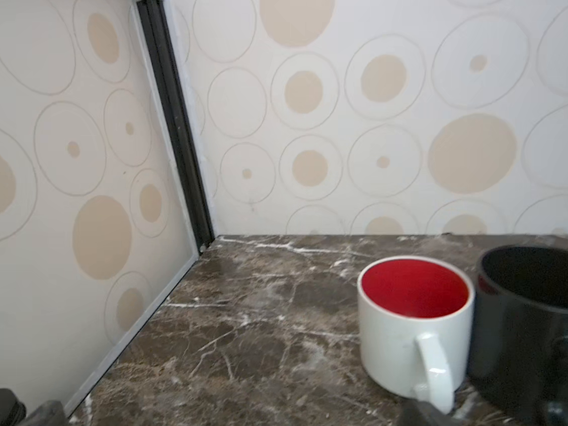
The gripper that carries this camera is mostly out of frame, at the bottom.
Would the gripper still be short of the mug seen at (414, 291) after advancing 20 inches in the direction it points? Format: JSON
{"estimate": false}
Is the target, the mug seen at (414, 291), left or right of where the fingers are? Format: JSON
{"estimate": "right"}
